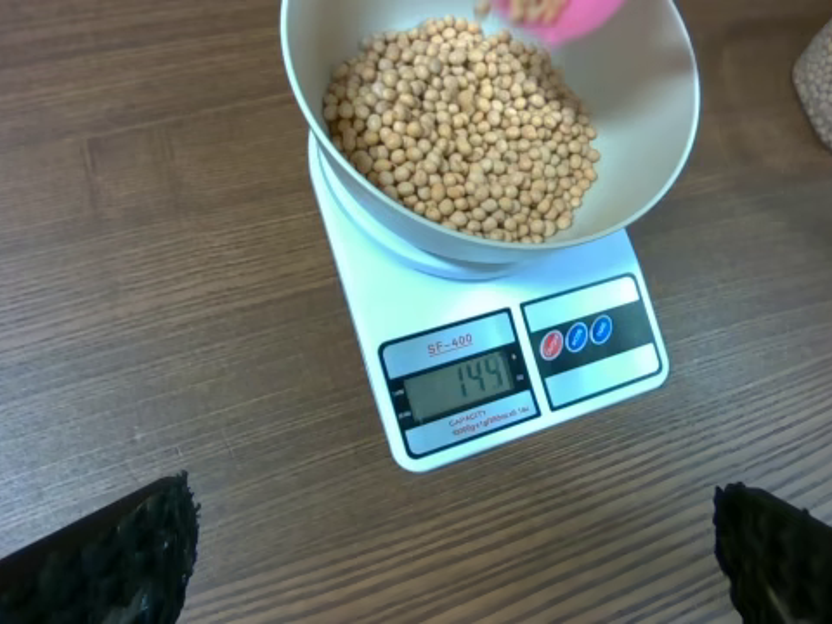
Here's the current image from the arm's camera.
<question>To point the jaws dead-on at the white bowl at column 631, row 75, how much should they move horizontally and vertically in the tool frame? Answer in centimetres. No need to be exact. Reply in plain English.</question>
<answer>Aligning the claw with the white bowl at column 631, row 75 in the gripper frame takes 8cm right and 6cm up.</answer>
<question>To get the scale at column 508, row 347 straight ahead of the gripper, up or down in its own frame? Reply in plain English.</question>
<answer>To aim directly at the scale at column 508, row 347, the end effector must shift, in its own frame, down.</answer>
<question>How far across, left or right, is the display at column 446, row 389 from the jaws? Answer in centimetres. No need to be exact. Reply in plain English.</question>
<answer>In the left-right direction, the display at column 446, row 389 is displaced from the claw by 1cm left.</answer>
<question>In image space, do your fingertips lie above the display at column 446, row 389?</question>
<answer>No.</answer>
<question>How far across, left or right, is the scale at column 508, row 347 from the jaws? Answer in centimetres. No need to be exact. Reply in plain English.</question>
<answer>In the left-right direction, the scale at column 508, row 347 is displaced from the claw by 2cm right.</answer>
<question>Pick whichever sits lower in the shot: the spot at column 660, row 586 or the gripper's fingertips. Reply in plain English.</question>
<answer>The spot at column 660, row 586 is lower in the shot.</answer>
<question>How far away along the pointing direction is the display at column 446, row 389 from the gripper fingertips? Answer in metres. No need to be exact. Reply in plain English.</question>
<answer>Looking down the gripper's axis, the fingertips are behind the display at column 446, row 389 by 0.15m.</answer>
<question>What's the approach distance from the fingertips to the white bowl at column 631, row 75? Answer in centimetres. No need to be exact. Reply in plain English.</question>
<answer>The approach-axis offset between the TCP and the white bowl at column 631, row 75 is 21cm.</answer>
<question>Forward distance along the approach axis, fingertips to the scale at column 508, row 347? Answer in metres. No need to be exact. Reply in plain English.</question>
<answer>Along where the gripper points, the separation between its tips and the scale at column 508, row 347 is 0.17m.</answer>
